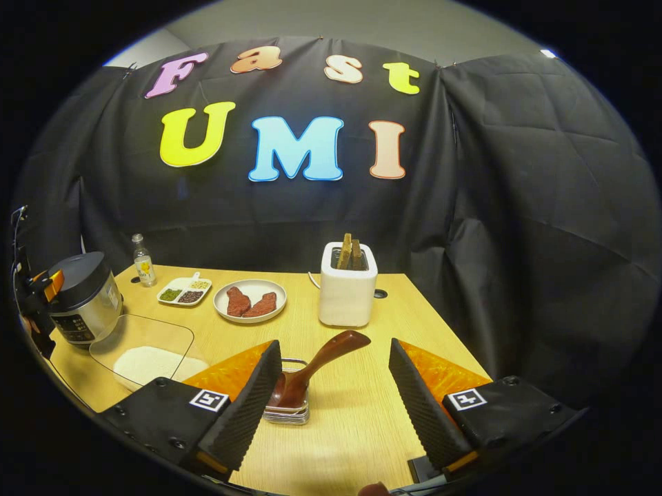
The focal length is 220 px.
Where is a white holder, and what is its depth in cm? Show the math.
Position in the image: (345, 295)
Endpoints: (321, 283), (375, 286)
Span in pixels = sqrt((375 - 321)**2 + (286 - 283)**2) = 54 px
Real span ~ 11.3 cm
Distance = focal length * real span / span in pixels = 220 * 11.3 / 54 = 46.0 cm
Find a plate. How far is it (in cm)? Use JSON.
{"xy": [250, 300], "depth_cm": 55.7}
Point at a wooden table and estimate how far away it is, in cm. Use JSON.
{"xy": [373, 328], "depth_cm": 48.1}
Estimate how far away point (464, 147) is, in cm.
73.6
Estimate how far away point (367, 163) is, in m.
0.84
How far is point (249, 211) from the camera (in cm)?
80.6
